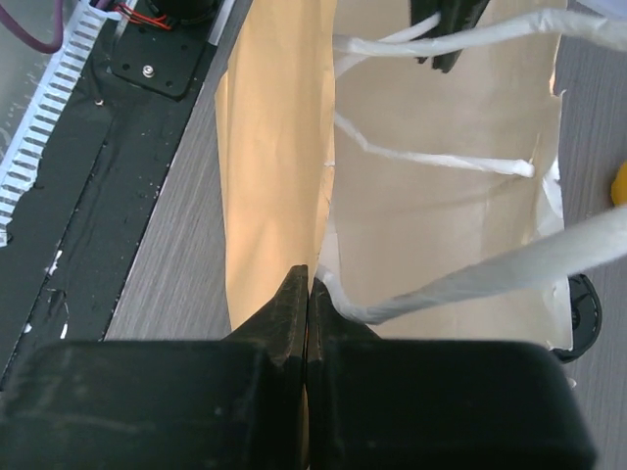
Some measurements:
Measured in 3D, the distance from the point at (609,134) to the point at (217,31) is 498 mm.
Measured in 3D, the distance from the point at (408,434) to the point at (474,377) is 8 mm.
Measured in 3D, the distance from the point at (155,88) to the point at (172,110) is 25 mm.
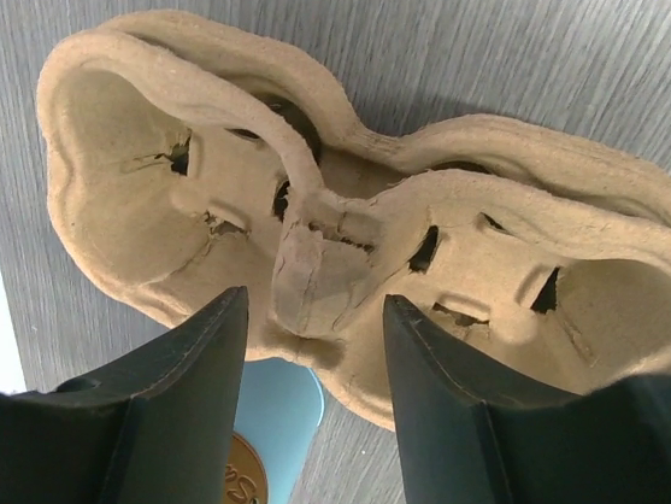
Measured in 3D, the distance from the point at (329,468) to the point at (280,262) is 223 mm.
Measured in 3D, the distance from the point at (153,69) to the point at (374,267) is 81 mm.
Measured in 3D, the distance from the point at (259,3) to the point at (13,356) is 331 mm.
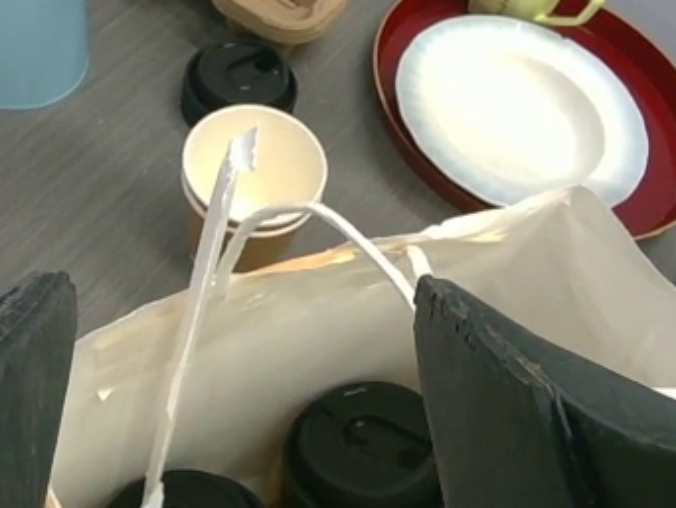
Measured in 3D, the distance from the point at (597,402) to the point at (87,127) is 540 mm.
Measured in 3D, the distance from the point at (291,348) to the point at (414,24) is 454 mm.
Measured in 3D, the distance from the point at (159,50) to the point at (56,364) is 538 mm.
